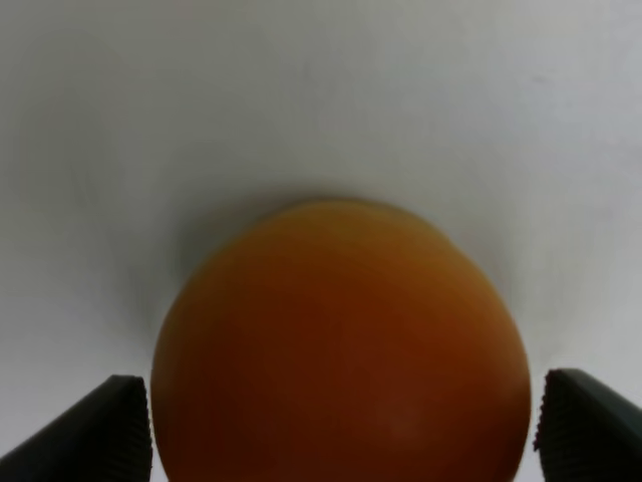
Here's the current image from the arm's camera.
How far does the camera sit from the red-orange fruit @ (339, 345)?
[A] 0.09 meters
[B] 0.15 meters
A
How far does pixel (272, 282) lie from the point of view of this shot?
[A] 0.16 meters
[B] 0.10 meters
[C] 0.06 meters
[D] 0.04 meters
B
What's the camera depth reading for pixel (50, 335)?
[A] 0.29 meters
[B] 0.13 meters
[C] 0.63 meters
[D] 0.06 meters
B
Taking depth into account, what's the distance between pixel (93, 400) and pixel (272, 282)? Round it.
0.04 meters
